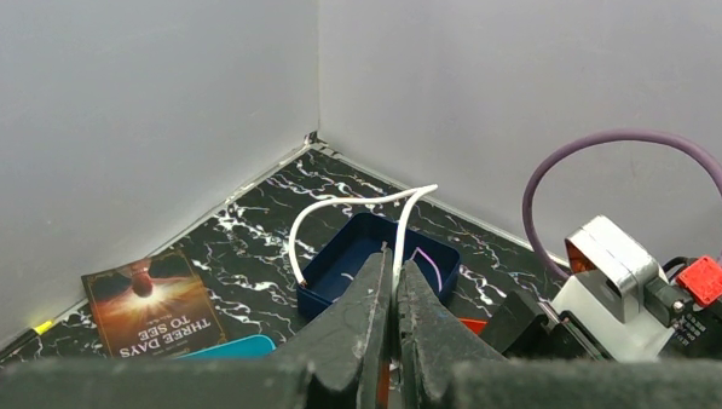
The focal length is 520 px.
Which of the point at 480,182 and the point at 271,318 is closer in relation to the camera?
the point at 271,318

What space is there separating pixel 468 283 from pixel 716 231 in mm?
360

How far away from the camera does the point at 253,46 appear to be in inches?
33.99

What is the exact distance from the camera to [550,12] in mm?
688

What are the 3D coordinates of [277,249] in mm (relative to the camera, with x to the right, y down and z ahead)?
(-131, 72, 846)

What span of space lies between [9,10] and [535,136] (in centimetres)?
68.5

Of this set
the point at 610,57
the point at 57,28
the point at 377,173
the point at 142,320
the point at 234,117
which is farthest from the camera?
the point at 377,173

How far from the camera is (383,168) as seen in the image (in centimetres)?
104.3

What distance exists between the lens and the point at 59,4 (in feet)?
1.995

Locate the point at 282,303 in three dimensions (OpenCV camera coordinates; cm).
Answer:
(-11.1, 14.2, 76.6)

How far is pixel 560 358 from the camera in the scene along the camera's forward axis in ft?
0.890

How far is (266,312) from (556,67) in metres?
0.539

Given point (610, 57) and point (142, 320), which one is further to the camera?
point (142, 320)

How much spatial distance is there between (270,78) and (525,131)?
1.458ft

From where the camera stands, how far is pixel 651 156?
699mm

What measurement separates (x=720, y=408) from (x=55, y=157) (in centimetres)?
76.4

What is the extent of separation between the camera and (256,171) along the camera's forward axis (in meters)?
0.984

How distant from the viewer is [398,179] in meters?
1.026

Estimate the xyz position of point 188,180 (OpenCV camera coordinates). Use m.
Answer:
(-0.278, -0.038, 0.871)

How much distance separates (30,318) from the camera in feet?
2.397

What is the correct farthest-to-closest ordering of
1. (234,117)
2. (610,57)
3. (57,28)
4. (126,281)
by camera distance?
1. (234,117)
2. (126,281)
3. (610,57)
4. (57,28)

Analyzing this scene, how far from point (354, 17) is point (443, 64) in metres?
0.184
